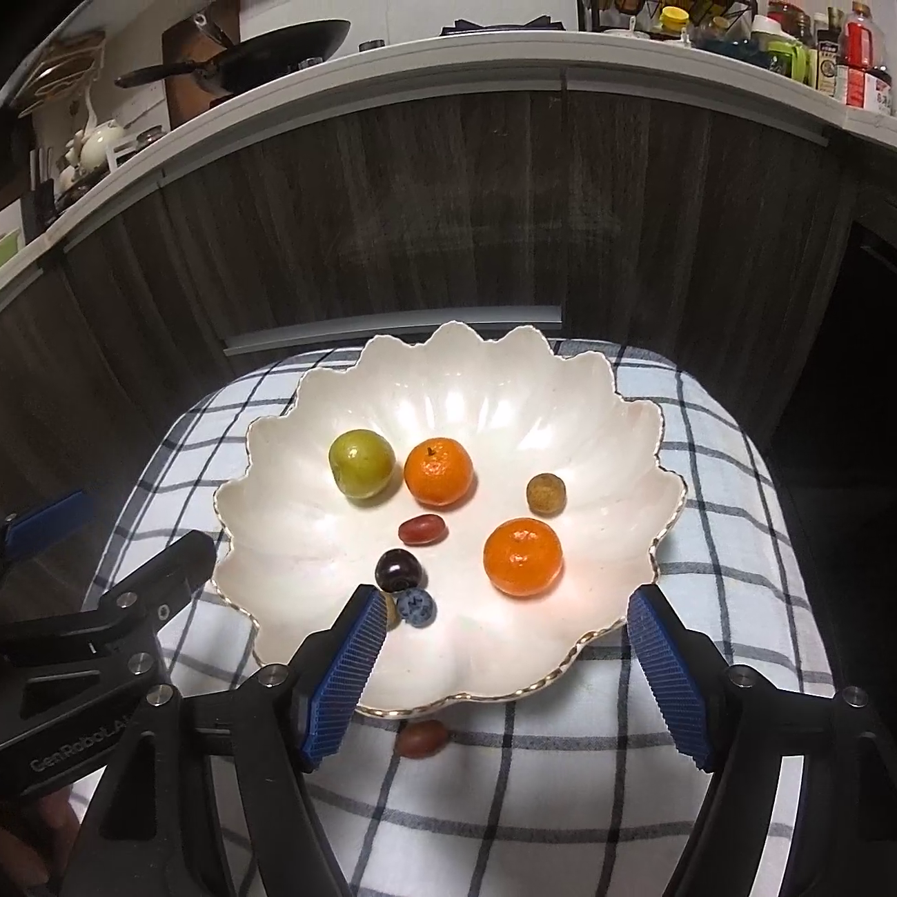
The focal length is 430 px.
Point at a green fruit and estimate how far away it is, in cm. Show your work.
Position in the image: (361, 459)
Opposite edges: (352, 430), (374, 495)
Apparent size = √((374 − 352)² + (495 − 430)²) = 69 px
Physical size ≈ 4.7 cm
Distance from the camera = focal length × physical size ÷ apparent size = 430 × 4.7 ÷ 69 = 29.3 cm
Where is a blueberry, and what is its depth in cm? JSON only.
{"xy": [415, 605], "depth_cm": 23.2}
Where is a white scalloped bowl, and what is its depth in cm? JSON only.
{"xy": [530, 412], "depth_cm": 32.3}
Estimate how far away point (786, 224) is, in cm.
41.7
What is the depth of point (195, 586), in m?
0.113
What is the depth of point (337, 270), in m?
0.526
